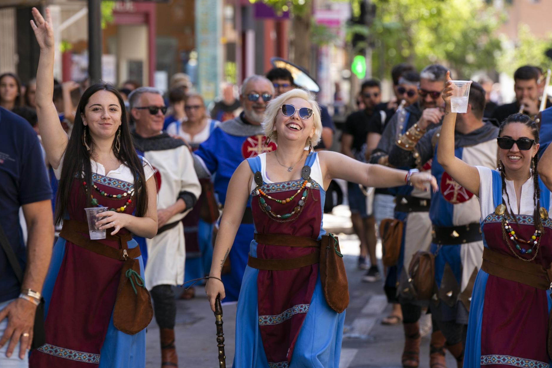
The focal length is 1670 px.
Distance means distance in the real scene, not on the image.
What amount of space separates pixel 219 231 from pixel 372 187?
0.88 metres

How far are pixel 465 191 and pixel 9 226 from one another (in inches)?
206

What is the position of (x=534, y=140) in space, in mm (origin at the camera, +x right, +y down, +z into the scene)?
(1369, -228, 8835)

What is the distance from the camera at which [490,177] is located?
902 centimetres

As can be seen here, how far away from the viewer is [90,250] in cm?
906

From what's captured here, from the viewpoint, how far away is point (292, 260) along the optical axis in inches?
350

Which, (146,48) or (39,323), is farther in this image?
(146,48)

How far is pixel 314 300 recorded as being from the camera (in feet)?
28.5

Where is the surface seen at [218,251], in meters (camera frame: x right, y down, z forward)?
(-0.31, 0.37, 9.07)

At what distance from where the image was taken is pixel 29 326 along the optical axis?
266 inches

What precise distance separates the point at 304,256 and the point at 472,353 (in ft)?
3.37

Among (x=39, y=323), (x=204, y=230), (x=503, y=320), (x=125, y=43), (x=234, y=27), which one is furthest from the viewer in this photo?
(x=234, y=27)

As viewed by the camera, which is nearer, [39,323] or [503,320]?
[39,323]

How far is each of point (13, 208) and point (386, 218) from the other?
302 inches

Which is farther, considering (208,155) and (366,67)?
(366,67)

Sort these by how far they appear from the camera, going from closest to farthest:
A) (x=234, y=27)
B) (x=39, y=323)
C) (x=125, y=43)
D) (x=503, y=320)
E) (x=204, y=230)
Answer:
(x=39, y=323), (x=503, y=320), (x=204, y=230), (x=125, y=43), (x=234, y=27)

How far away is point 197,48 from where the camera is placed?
138 feet

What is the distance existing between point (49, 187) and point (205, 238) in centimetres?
1089

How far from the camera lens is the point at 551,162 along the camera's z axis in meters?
8.38

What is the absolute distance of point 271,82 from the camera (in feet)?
47.9

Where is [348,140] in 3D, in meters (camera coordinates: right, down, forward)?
(0.91, -0.55, 21.04)

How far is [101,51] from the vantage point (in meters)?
16.2

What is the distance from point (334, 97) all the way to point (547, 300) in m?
54.1
